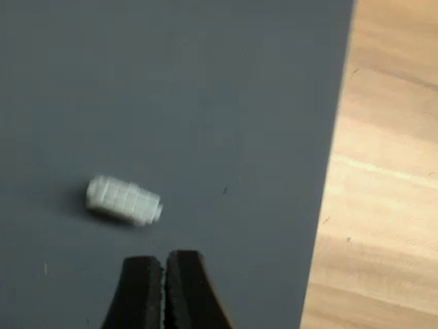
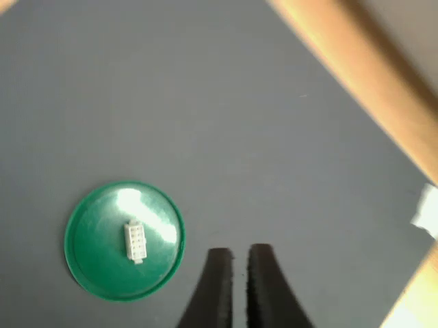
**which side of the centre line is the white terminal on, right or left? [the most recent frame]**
left

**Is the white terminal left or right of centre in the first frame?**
left

